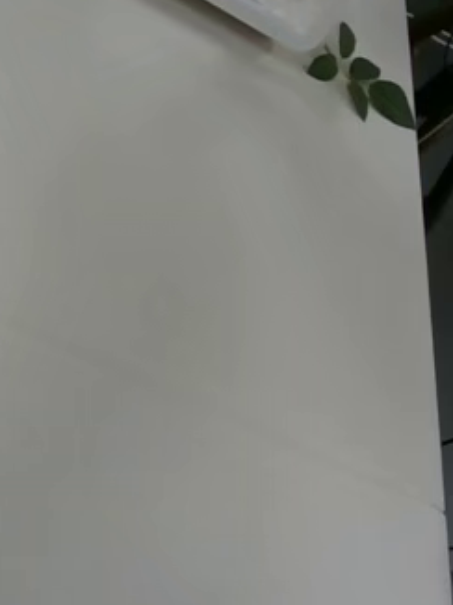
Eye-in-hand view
Query: camera to the spot at pixel x=220, y=218 distance pls
Measure in millimetres. No need to be exact.
Result: 588
Query: Give me the depth of the spot at pixel x=123, y=425. Measure in millimetres. No need to be exact.
Result: 444
Query: Identify the one closer to the camera: the spot at pixel x=134, y=75 or the spot at pixel x=331, y=88.
Result: spot at pixel x=134, y=75
Query: How much distance separates the camera from the spot at pixel x=375, y=427? Measure in millimetres. No need to be exact.
Result: 561
Query: Please tell me the depth of the spot at pixel x=305, y=104 as seen from the camera. Measure in millimetres. No need to be exact.
Result: 745
Query: Depth reading at the spot at pixel x=216, y=411? Measure in millimetres. No need to be exact.
Result: 488
